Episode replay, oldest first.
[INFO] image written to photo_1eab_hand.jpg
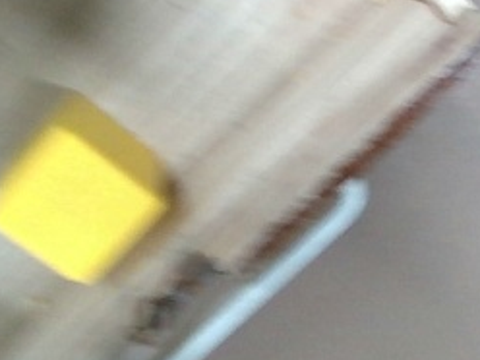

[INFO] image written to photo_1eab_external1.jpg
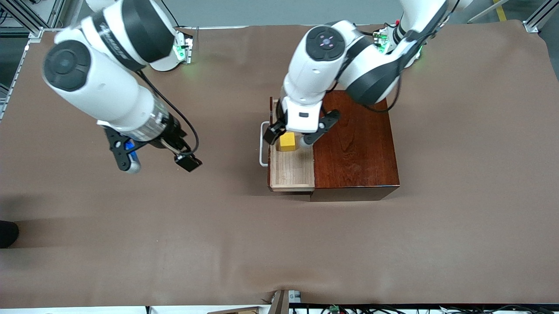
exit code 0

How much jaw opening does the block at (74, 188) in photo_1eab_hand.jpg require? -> Approx. 6.0 cm
